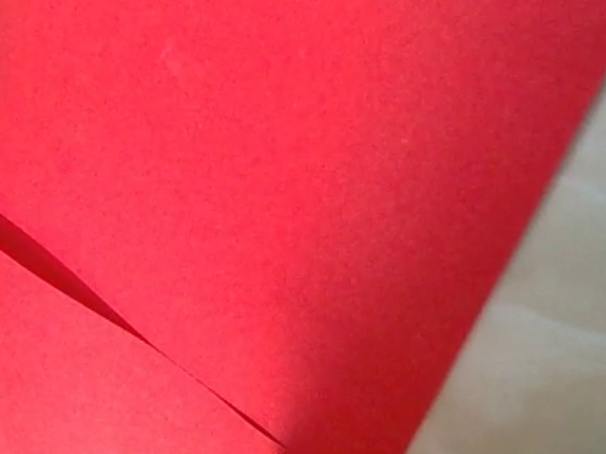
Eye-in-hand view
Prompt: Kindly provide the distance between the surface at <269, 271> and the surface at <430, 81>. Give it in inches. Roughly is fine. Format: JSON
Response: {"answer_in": 1}

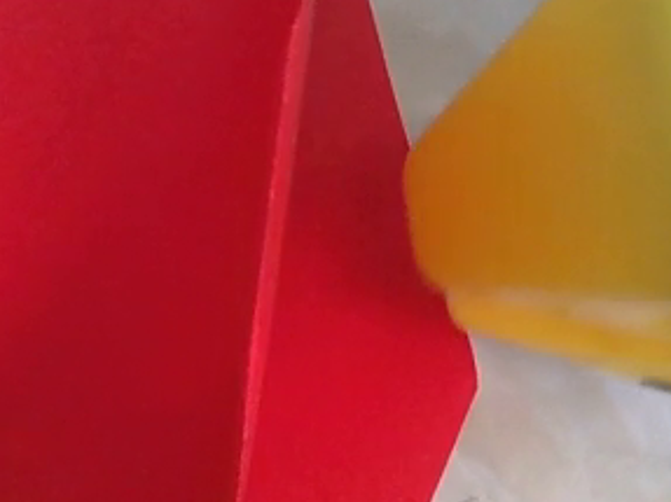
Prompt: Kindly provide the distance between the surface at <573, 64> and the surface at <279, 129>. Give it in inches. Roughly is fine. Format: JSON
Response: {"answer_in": 3}

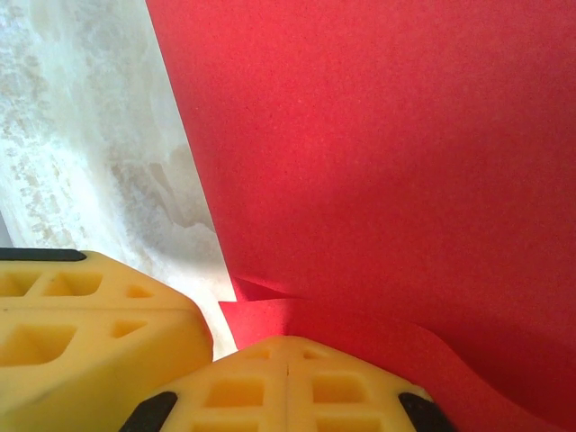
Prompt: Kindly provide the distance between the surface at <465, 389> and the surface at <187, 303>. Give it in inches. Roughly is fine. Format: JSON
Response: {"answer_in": 2}

